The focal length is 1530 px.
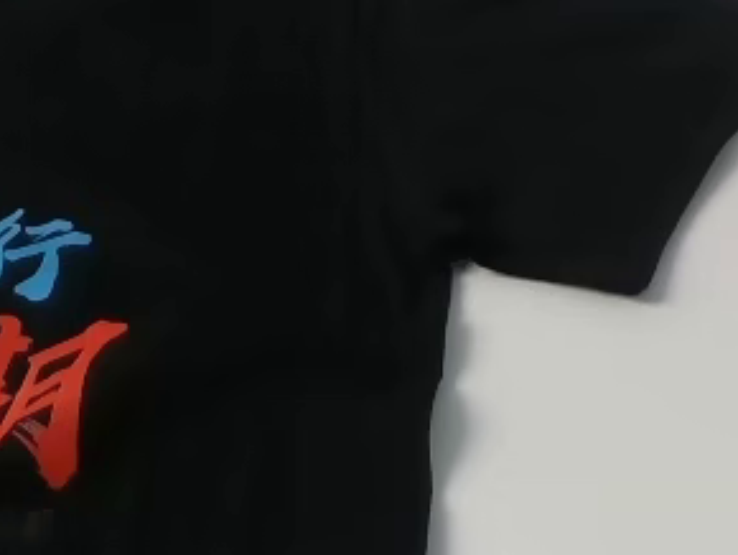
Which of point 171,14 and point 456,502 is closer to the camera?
point 456,502

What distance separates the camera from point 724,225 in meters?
0.508

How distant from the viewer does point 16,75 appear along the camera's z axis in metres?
0.576

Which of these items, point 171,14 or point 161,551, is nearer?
point 161,551

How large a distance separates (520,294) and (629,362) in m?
0.043

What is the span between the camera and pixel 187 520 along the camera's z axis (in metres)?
0.429

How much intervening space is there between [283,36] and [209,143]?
6.4cm

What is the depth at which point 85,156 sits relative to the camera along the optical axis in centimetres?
54.1

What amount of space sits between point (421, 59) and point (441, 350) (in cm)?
14.3

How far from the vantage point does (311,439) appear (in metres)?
0.449

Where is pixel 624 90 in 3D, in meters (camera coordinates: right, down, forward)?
(0.090, -0.066, 0.555)

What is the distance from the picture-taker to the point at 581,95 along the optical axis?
21.79 inches

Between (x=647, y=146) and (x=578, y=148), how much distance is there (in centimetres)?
2.3

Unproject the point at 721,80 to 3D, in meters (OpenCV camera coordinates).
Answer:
(0.124, -0.069, 0.556)

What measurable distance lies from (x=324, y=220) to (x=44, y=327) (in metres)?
0.100

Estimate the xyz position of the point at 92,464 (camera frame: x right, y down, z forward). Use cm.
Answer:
(-8.1, 5.5, 44.3)

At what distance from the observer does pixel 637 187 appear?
519mm

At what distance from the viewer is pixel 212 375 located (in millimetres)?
467

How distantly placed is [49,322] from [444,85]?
17.2 cm

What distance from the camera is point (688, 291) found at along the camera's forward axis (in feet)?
1.601
